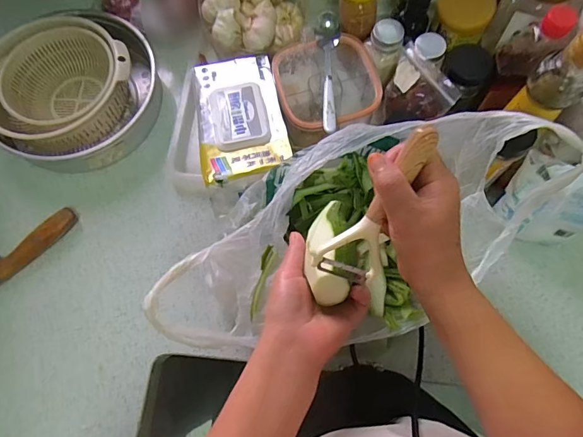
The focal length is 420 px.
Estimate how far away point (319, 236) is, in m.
0.37
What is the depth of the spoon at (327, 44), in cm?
56.0
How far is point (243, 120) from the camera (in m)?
0.54
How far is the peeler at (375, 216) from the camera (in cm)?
33.1
